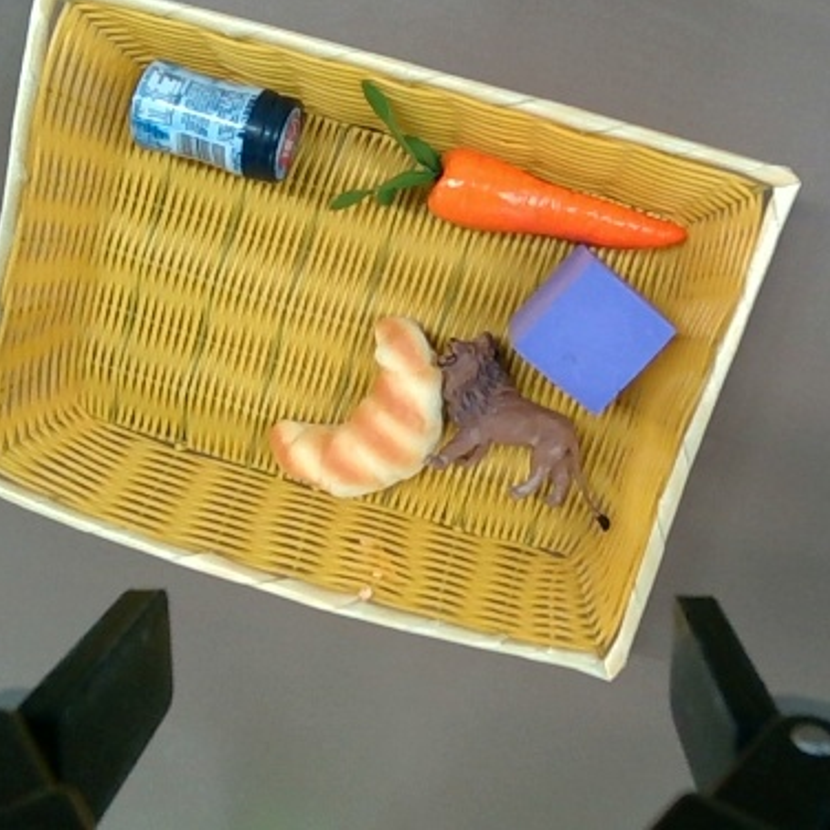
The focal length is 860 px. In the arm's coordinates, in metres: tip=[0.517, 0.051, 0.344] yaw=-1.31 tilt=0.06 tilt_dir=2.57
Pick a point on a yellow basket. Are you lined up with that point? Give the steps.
Yellow basket: at (416, 80)
Spot straight below the gripper: (490, 312)
Error right in the image ≈ -0.031 m
Error up in the image ≈ 0.126 m
Image right, in the arm's axes = (cos(yaw), sin(yaw)) = (cos(-1.31), sin(-1.31)) = (0.258, -0.966)
Image up, in the arm's axes = (-sin(yaw), cos(yaw)) = (0.966, 0.258)
Move = error right × image right + error up × image up = -0.031 × (0.258, -0.966) + 0.126 × (0.966, 0.258) = (0.114, 0.062) m
Target = tip + move = (0.517, 0.051) + (0.114, 0.062) = (0.631, 0.113) m
Length of the move = √(0.114² + 0.062²) = 0.130 m
Lined up (within 0.02 m)? 0.130 ≥ 0.02, so no
